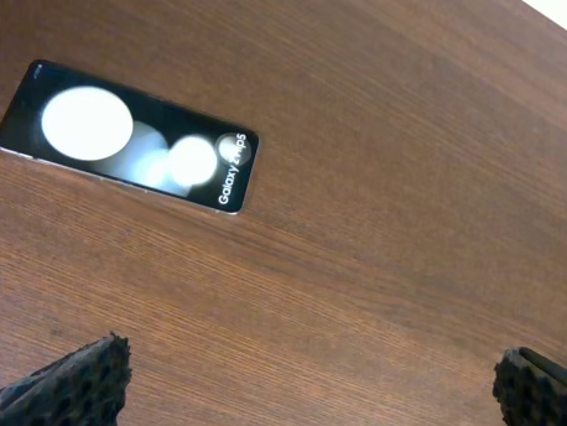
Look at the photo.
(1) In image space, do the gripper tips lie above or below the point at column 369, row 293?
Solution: below
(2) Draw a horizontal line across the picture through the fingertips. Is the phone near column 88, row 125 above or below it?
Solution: above
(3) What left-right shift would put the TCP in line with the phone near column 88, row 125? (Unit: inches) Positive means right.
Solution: -6.4
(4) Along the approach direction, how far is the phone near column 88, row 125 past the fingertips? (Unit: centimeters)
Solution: 21.1
